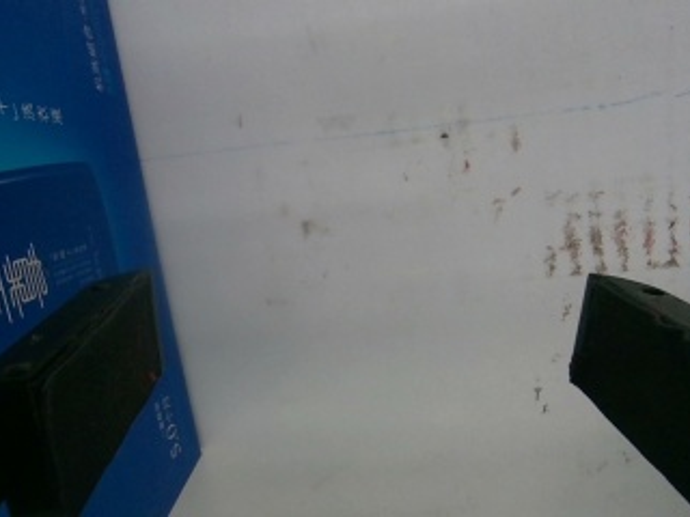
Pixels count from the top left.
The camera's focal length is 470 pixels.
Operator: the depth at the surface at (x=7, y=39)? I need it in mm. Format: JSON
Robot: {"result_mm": 135}
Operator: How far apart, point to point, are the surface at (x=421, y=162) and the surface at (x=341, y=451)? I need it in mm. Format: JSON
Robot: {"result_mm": 157}
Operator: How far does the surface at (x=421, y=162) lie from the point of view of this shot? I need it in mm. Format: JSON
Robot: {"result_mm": 220}
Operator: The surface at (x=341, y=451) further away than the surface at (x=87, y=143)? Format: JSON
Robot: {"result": true}
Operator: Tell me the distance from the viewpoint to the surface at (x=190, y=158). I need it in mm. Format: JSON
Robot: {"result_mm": 220}
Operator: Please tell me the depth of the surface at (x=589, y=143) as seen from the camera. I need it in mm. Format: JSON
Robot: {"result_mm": 217}
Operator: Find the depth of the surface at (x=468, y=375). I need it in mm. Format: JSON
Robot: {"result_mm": 242}
